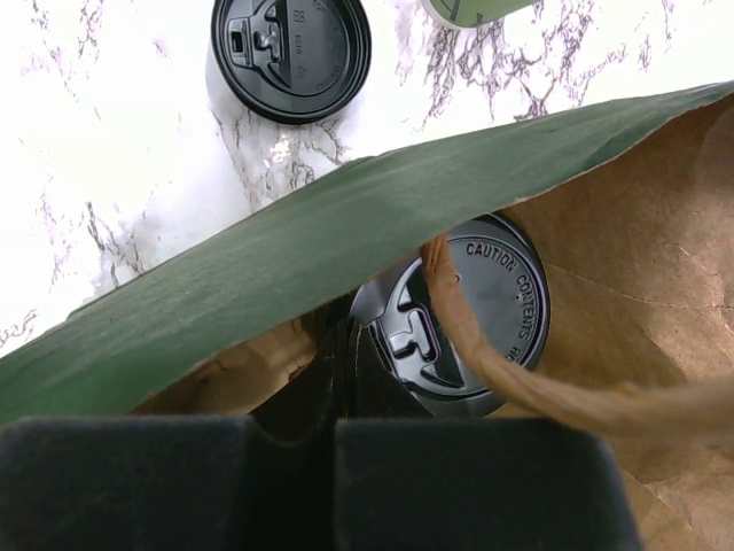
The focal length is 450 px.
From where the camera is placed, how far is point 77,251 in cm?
27.5

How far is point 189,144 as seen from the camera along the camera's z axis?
0.28 m

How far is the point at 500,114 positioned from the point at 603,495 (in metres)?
0.35

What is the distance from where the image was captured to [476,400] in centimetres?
16.8

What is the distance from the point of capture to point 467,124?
1.102 ft

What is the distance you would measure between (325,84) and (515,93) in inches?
6.12

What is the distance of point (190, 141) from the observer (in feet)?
0.93

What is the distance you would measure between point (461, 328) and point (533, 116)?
0.26m

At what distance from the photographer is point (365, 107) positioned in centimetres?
31.1

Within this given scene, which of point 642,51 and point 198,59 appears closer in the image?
point 198,59

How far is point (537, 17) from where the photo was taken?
33.7cm

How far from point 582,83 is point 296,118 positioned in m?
0.24

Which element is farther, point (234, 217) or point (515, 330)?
point (234, 217)

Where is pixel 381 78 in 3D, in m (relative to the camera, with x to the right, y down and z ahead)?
(0.008, -0.138, 0.311)

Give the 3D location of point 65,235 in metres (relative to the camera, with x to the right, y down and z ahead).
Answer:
(-0.185, -0.026, 0.272)

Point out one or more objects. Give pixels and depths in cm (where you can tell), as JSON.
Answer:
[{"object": "brown paper handle", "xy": [539, 385]}, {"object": "lidded cup", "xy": [500, 305], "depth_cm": 16.4}]

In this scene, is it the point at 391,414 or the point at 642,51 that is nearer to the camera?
the point at 391,414

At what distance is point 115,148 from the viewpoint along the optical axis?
0.27 m
